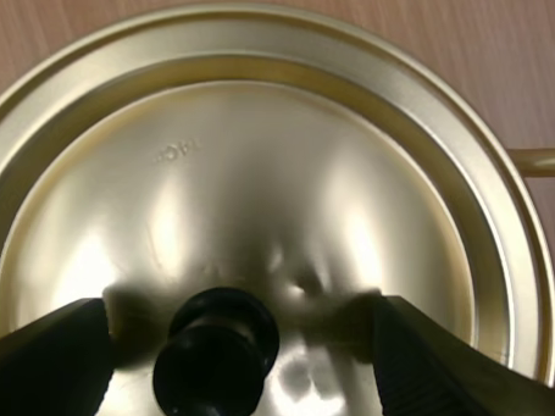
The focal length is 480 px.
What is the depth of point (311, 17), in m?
0.123
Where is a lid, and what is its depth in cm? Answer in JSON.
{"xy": [264, 151], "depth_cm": 13.2}
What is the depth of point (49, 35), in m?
0.191
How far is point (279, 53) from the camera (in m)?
0.124
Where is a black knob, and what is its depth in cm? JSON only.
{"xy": [217, 356], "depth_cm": 9.9}
